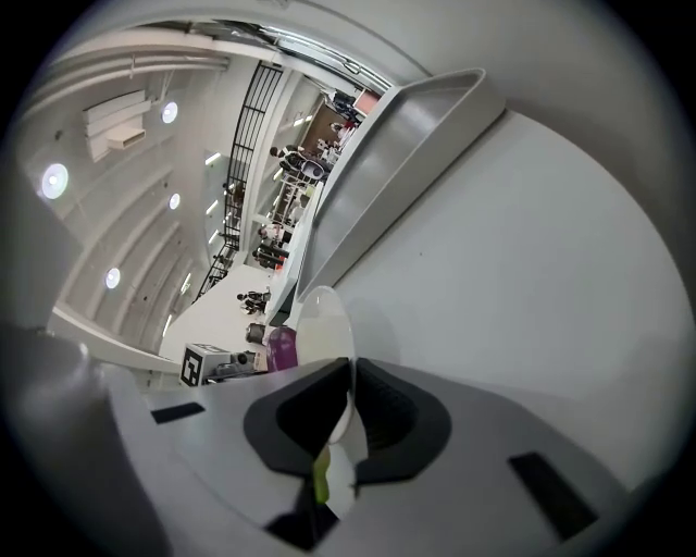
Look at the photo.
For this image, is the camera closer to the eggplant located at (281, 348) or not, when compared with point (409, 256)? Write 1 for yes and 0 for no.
0
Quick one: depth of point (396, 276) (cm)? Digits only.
14.3
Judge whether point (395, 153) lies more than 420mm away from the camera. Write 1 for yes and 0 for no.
0
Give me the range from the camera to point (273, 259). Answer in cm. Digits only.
103.5
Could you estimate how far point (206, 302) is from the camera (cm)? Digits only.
406.2
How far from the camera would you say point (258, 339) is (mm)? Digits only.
4109
